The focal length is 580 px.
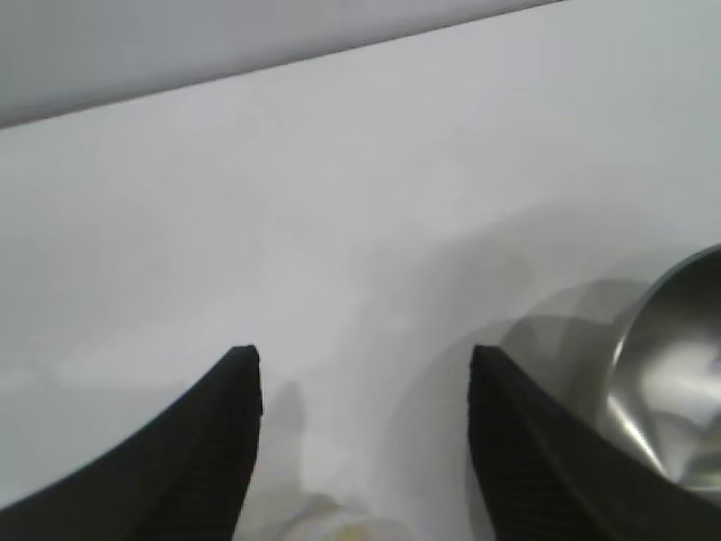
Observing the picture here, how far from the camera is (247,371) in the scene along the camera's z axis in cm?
10.7

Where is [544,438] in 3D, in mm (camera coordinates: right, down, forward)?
(26, 27, 86)

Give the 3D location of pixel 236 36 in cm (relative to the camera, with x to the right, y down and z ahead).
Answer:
(-6.7, -11.2, 29.9)

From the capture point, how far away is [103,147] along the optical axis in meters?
0.283

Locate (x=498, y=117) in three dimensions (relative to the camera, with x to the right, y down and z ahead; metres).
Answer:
(0.081, -0.086, 0.363)

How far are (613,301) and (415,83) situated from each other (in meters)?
0.173

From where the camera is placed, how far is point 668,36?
0.438 metres

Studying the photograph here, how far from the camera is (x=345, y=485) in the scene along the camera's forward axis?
0.264m

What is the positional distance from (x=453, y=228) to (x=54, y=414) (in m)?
0.212

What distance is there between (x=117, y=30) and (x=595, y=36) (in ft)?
1.045

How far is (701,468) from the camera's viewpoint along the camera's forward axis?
0.299 meters

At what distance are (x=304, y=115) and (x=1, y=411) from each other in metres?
0.199

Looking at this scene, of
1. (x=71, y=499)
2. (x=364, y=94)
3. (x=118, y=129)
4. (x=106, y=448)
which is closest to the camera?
(x=71, y=499)

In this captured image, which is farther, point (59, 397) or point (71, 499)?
point (59, 397)

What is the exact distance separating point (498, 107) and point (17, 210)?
270mm

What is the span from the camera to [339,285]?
11.61 inches

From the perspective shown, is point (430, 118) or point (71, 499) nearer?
point (71, 499)

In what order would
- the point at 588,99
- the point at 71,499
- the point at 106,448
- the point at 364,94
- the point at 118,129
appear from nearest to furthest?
the point at 71,499 → the point at 106,448 → the point at 118,129 → the point at 364,94 → the point at 588,99

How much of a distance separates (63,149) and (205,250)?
3.20 inches

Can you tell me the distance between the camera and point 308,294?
0.288 m

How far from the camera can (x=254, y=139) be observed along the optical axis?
30.8cm

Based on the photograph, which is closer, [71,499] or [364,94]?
[71,499]

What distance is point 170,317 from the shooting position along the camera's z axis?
0.873 ft
